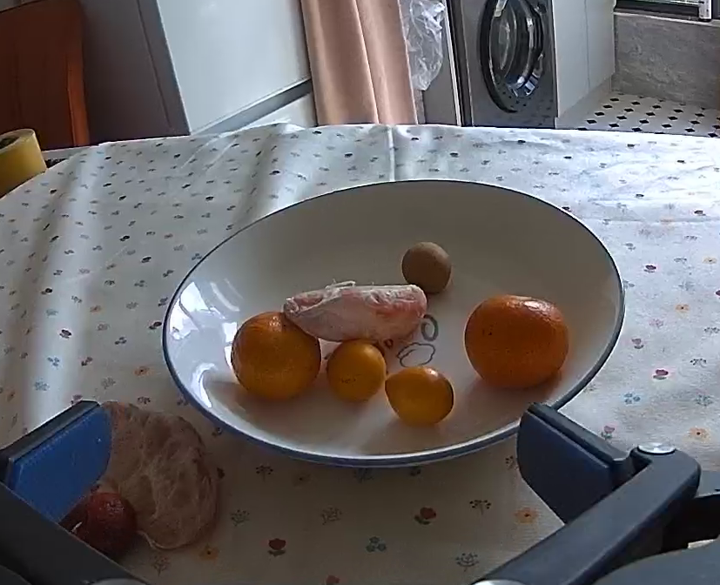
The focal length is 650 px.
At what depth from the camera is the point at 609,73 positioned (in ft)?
8.285

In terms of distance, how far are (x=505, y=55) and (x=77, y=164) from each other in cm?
153.2

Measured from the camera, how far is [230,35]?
1103 millimetres

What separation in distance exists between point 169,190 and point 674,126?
227.7 cm

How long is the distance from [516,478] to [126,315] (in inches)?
9.58

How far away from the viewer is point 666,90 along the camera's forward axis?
2.463m

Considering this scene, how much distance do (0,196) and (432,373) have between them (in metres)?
0.508

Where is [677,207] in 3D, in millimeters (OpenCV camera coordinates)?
(206, -52, 381)

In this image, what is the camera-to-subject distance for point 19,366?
1.073 ft

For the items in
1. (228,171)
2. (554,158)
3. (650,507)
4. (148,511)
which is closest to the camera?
(650,507)

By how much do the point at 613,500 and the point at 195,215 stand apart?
42.5 centimetres

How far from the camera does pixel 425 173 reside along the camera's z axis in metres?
0.475

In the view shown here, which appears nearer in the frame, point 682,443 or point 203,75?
point 682,443

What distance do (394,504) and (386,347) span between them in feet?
0.292

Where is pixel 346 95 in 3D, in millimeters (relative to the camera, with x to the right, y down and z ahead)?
(-24, -413, 1321)

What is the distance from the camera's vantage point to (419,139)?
1.730ft

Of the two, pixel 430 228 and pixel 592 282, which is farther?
pixel 430 228

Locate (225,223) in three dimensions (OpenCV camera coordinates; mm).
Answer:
(-94, -48, 446)

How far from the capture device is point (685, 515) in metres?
0.080

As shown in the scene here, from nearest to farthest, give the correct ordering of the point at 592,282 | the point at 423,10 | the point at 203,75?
the point at 592,282
the point at 203,75
the point at 423,10

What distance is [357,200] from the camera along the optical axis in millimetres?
371

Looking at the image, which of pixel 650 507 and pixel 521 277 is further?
pixel 521 277

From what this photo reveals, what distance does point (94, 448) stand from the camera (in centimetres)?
11.9
